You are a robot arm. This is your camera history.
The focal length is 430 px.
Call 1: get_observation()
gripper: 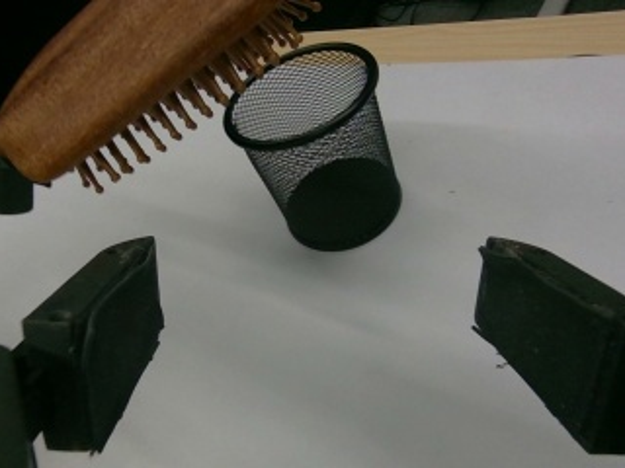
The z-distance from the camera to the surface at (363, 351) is 0.235 m.
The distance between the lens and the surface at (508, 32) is 0.404 m.
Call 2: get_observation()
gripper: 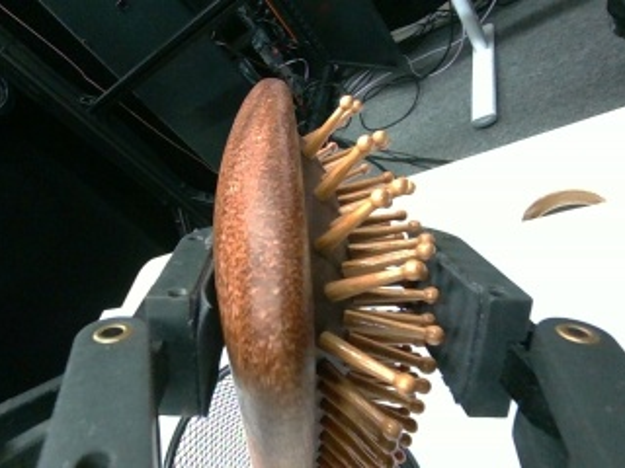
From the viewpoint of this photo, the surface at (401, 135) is 1.515 m away.
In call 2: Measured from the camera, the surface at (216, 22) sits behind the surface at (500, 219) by 0.692 m.
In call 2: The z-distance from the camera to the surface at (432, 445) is 0.227 m.
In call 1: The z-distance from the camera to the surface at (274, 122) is 0.272 m.
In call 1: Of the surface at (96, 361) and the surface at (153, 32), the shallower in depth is the surface at (96, 361).
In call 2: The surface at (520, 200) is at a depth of 0.312 m.
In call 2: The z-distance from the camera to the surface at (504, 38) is 1.483 m.
